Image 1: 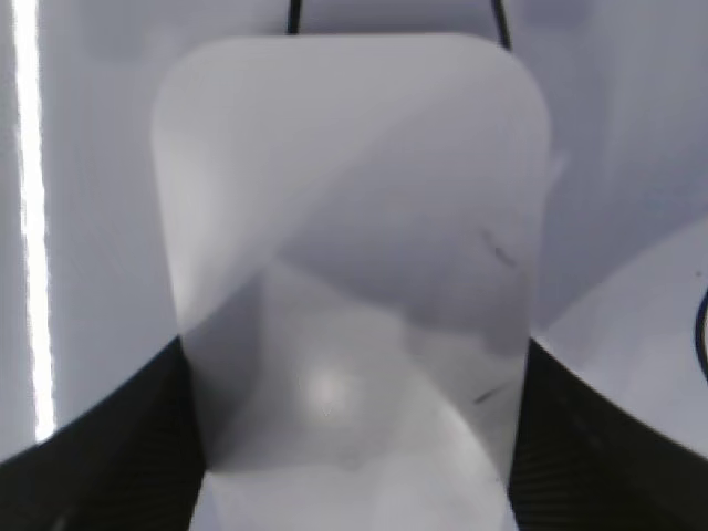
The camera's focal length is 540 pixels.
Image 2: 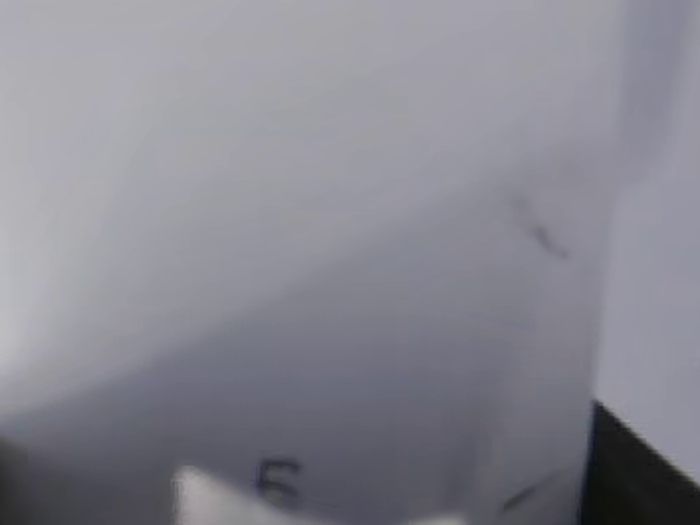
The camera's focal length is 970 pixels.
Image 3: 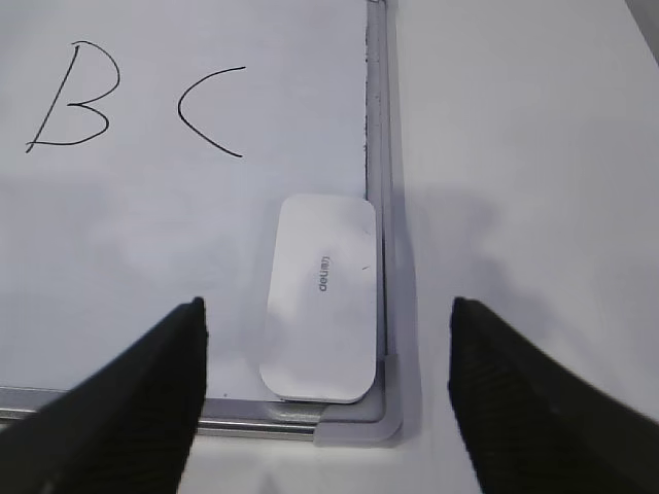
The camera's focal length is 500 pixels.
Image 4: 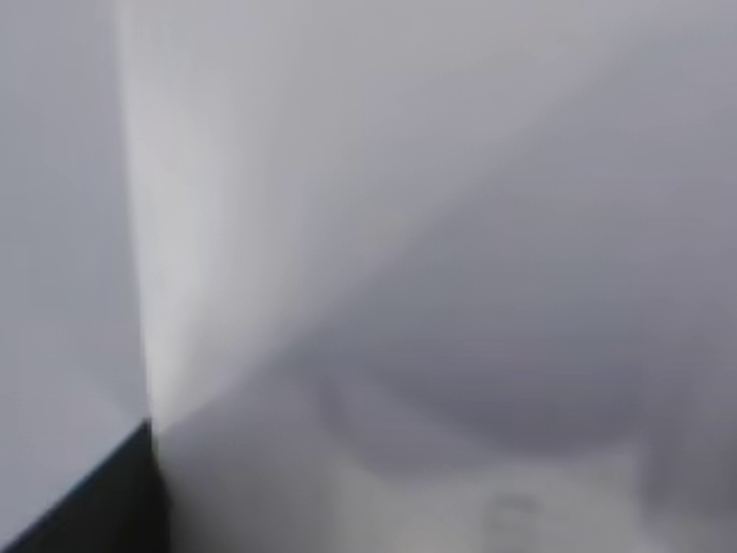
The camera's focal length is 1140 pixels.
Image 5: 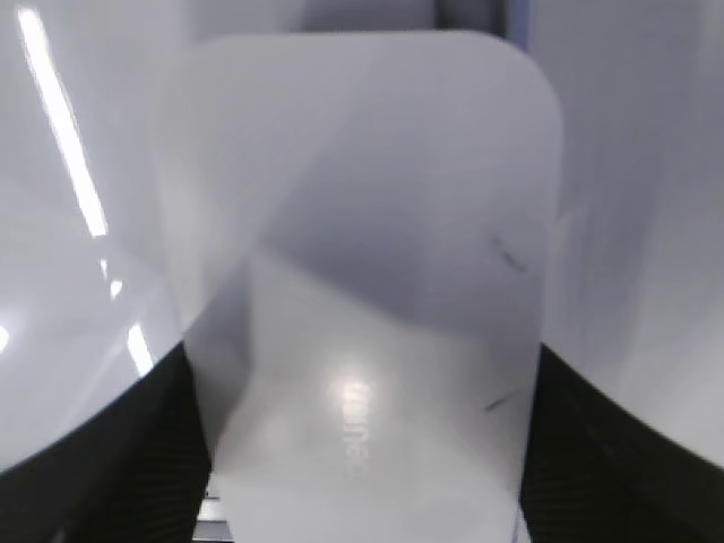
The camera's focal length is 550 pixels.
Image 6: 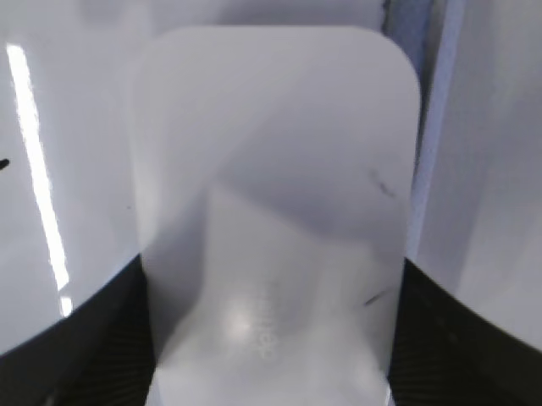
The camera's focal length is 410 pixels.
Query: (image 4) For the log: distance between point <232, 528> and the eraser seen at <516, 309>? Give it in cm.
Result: 3
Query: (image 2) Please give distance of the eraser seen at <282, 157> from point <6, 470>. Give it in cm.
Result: 4
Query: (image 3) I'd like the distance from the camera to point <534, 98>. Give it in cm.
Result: 45
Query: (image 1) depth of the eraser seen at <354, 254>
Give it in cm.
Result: 9
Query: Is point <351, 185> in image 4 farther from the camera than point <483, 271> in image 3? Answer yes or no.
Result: No
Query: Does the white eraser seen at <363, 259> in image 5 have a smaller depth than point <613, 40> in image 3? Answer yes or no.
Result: Yes
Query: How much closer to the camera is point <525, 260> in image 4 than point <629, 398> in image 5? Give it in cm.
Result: 7
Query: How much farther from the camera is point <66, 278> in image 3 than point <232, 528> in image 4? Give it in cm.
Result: 22
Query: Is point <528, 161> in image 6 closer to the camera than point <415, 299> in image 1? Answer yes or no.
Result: No
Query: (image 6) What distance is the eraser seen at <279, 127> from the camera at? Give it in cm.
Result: 9
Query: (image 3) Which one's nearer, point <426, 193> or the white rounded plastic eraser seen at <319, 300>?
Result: white rounded plastic eraser seen at <319, 300>
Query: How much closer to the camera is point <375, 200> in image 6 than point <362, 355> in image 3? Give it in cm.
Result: 18
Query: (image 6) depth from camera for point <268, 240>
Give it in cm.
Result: 9
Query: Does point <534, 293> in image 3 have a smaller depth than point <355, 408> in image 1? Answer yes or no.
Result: No
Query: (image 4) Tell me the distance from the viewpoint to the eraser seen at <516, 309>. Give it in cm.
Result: 9
